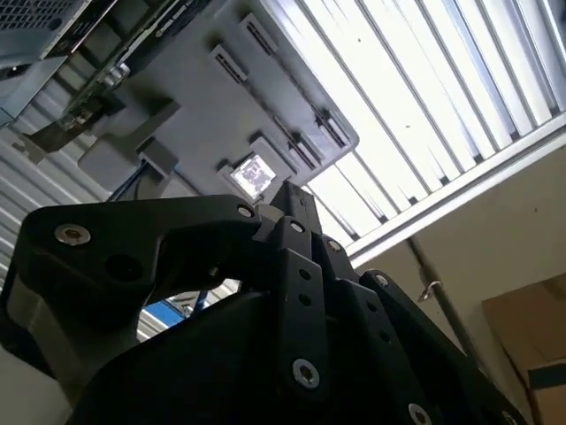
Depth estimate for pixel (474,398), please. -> approx. 7.8 cm
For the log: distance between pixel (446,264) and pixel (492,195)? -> approx. 30.2 cm
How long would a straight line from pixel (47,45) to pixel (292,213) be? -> approx. 25.4 cm
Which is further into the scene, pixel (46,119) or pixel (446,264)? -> pixel (446,264)
